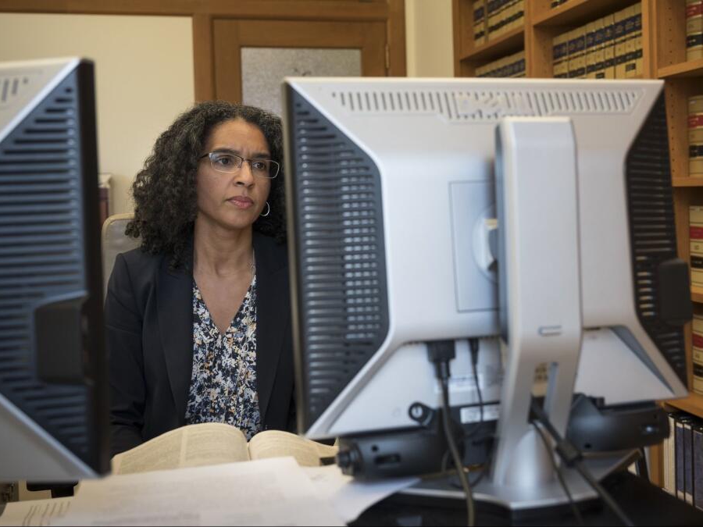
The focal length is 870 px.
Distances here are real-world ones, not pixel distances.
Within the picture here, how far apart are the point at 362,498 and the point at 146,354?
0.84 m

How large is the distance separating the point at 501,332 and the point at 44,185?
49 cm

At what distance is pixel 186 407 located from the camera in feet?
5.63

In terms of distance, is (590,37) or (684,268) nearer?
(684,268)

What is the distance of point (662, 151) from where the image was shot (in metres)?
1.03

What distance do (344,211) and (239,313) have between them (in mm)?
936

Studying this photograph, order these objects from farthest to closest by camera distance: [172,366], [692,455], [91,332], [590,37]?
[590,37] > [692,455] > [172,366] > [91,332]

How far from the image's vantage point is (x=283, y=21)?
392cm

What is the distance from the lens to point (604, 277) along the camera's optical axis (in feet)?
3.12

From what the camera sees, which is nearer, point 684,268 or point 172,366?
point 684,268

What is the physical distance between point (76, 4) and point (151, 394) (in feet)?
8.36

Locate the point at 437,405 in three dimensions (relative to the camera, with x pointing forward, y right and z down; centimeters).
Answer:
(99, 10, 16)

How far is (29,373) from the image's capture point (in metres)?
0.84

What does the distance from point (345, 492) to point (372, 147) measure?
0.40 m

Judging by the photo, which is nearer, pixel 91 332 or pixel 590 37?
pixel 91 332

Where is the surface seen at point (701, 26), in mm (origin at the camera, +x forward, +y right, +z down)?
(2225, 909, -618)

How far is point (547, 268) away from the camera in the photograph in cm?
90

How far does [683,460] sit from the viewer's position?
7.58 feet

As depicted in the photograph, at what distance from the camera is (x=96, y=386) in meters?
0.85

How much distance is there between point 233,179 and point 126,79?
2.16 m

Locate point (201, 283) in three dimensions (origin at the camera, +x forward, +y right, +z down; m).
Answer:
(1.84, -0.32, 0.04)

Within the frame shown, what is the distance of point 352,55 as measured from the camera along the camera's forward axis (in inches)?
158

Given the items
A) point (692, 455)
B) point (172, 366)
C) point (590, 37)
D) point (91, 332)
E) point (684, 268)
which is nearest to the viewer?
point (91, 332)
